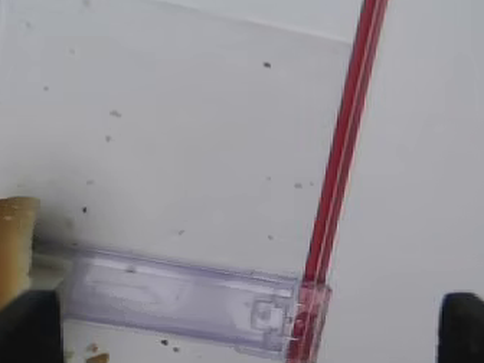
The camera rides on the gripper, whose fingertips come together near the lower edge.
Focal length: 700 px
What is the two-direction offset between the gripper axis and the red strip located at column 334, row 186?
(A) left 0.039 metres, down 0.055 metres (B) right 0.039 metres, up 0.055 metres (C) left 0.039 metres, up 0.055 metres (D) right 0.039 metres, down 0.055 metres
D
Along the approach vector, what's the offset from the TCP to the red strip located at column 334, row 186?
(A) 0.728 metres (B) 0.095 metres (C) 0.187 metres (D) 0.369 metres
C
